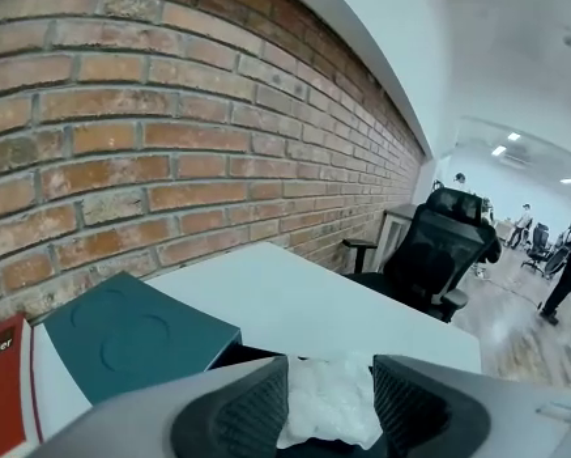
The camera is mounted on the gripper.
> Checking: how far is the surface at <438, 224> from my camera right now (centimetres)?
Around 95.2 cm.
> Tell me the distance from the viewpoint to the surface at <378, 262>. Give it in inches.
I'd estimate 62.9 in.
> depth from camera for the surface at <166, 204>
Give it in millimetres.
Its depth is about 383 mm.
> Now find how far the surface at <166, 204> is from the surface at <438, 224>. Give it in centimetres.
125.9 cm
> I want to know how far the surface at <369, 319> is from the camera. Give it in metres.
That's 0.307 m.
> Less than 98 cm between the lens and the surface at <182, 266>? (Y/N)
Y
